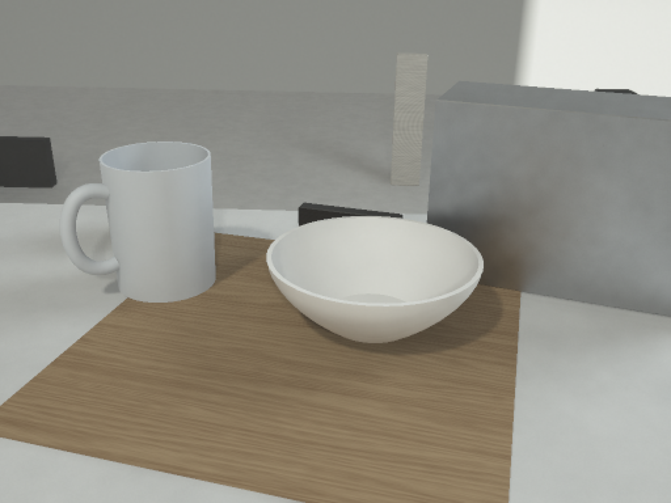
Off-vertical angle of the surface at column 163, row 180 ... 1°
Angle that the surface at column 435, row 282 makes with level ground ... 45°
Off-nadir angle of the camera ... 66°
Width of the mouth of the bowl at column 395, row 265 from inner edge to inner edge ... 13 cm
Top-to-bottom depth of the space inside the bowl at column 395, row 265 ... 4 cm
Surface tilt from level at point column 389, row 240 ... 59°
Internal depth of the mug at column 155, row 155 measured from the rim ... 9 cm
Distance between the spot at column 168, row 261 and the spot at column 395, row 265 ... 16 cm
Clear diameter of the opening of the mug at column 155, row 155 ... 7 cm
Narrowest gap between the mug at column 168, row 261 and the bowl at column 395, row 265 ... 5 cm
